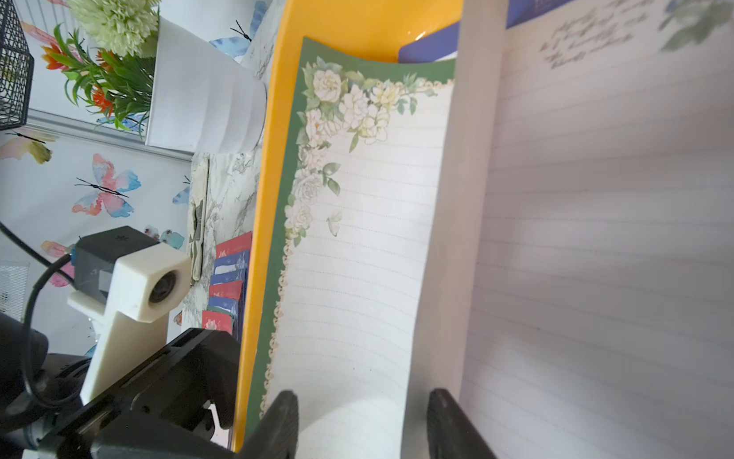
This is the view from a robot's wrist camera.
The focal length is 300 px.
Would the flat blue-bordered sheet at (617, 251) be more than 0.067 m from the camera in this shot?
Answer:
yes
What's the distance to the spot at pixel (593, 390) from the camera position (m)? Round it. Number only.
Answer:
0.09
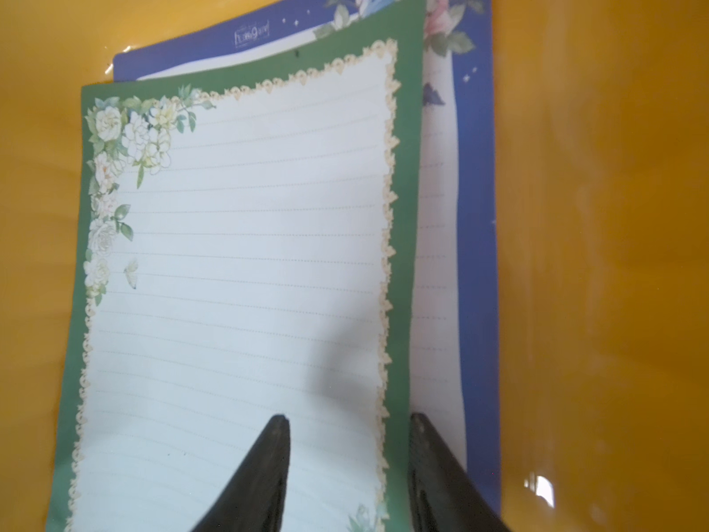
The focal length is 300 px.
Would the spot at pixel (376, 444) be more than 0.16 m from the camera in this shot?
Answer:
no
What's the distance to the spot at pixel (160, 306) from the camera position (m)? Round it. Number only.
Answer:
0.13
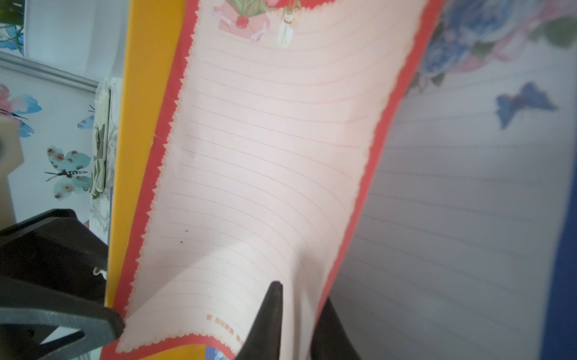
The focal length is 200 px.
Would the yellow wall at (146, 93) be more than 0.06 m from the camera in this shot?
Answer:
yes
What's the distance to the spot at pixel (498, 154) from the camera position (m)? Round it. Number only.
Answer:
0.06
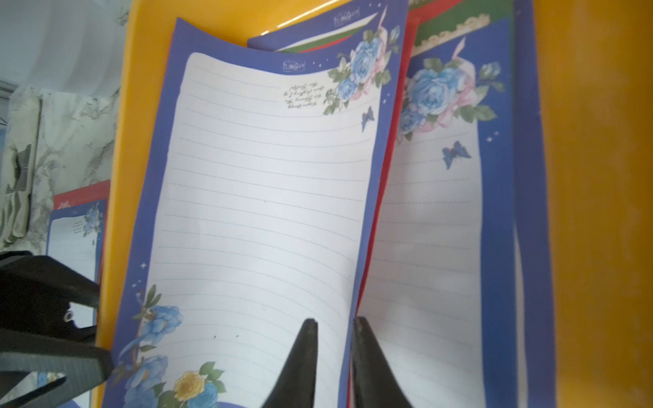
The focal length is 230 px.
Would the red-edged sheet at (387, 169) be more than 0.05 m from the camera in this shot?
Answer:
yes
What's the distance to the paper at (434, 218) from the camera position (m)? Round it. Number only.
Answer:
0.11
